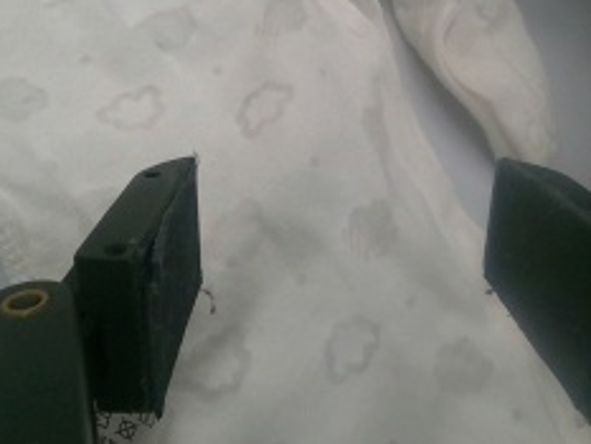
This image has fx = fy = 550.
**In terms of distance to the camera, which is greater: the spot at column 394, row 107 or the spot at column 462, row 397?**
spot at column 394, row 107

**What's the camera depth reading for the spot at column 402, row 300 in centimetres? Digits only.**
15.0

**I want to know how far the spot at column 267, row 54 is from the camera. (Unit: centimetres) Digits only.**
15.8

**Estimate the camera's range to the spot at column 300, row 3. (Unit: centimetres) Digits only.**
16.4

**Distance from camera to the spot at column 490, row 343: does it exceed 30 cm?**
No.

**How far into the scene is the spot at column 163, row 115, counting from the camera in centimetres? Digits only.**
14.6

